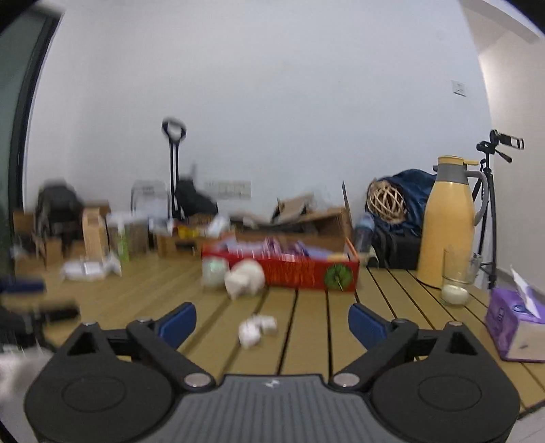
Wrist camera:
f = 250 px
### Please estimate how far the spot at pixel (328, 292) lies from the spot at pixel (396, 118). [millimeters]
about 1045 mm

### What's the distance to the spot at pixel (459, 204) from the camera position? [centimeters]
about 44.5 cm

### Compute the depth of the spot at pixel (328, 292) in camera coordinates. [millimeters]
about 493 mm

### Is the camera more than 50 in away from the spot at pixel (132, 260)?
no

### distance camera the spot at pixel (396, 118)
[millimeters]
about 1042 mm

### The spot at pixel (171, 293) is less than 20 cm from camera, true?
no

